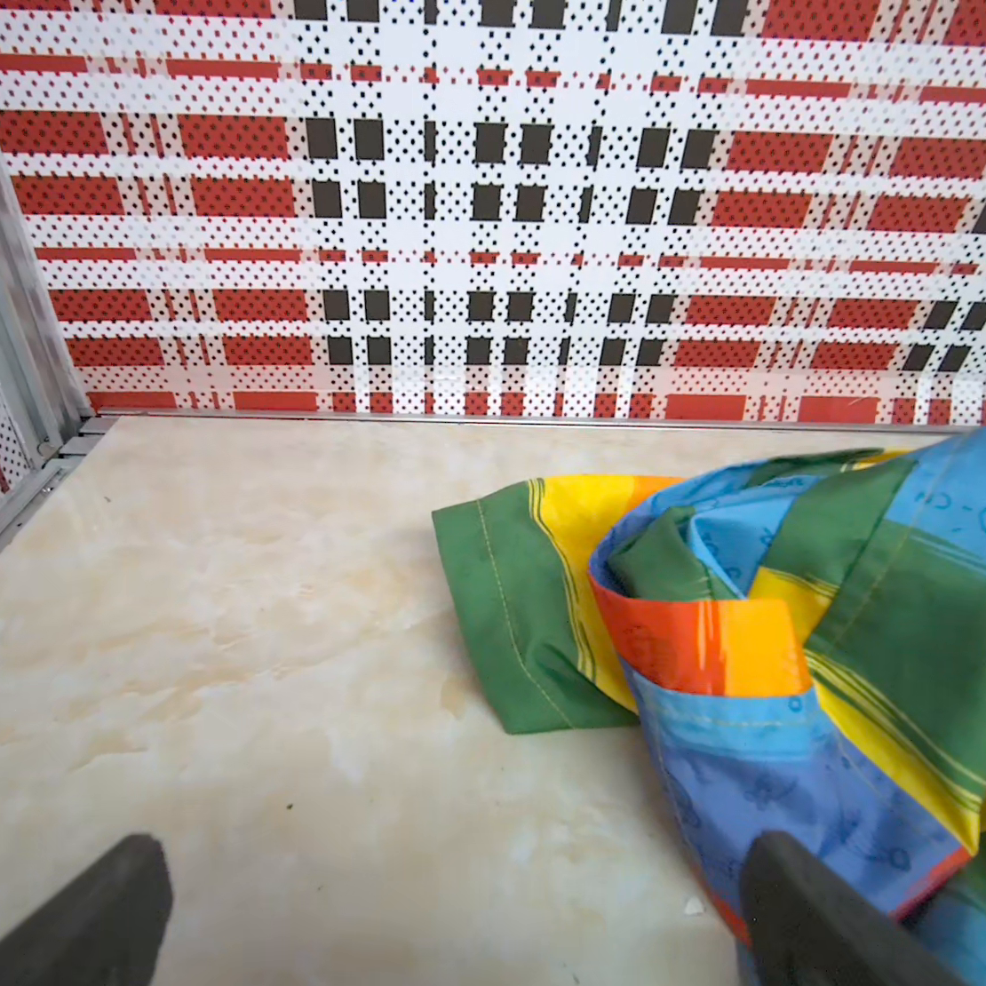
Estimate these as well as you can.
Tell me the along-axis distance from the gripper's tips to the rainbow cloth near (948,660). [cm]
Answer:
Roughly 8.0 cm.
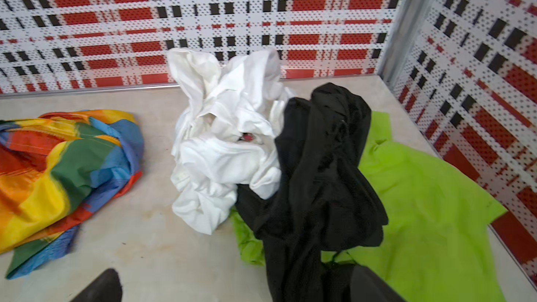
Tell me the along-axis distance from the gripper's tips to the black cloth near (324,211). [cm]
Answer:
Roughly 16.2 cm.
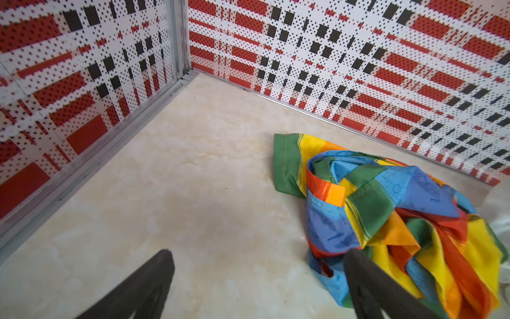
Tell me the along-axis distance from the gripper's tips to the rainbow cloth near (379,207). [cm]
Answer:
Roughly 12.2 cm.
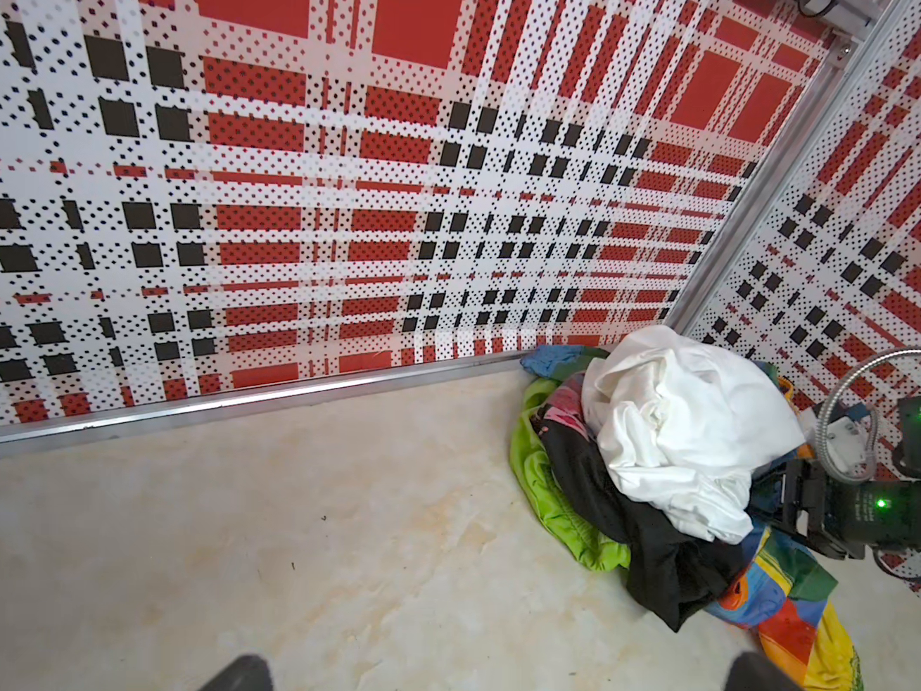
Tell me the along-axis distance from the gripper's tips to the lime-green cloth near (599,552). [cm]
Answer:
Roughly 29.7 cm.
